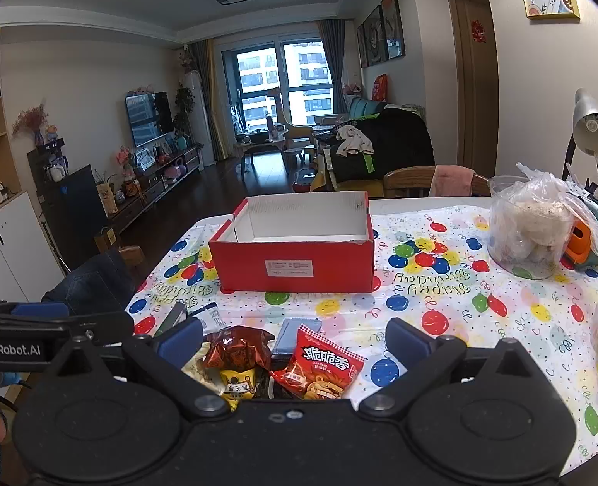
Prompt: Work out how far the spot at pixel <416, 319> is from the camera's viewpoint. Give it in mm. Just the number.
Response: 413

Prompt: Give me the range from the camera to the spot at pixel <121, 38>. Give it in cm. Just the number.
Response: 245.5

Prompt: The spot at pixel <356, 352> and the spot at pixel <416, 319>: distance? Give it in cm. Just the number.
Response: 11.3

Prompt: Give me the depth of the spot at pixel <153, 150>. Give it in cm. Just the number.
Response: 355.5

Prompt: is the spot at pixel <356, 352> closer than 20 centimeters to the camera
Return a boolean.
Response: false

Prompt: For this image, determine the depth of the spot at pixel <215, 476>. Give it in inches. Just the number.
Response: 1.4

